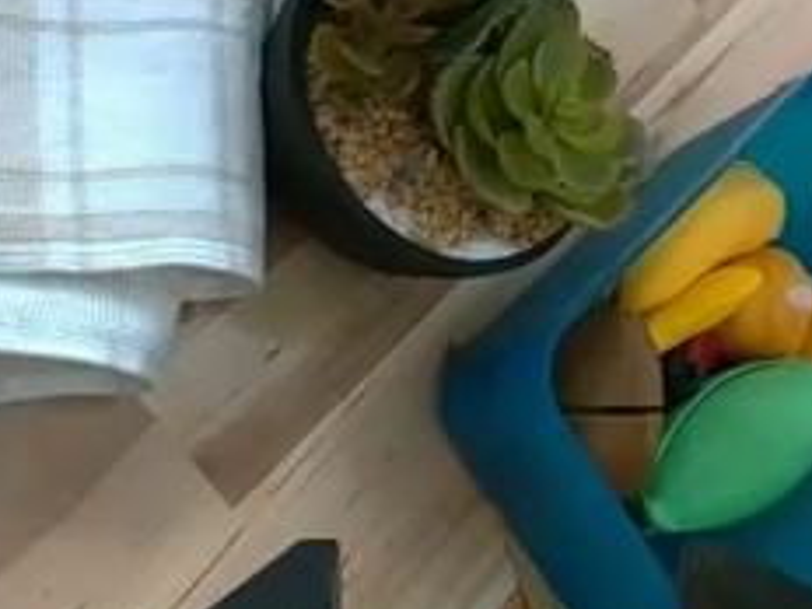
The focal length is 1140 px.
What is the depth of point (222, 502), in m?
0.320
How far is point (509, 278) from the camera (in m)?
0.385
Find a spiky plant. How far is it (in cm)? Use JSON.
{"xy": [540, 134], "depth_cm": 29.7}
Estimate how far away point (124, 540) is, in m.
0.304
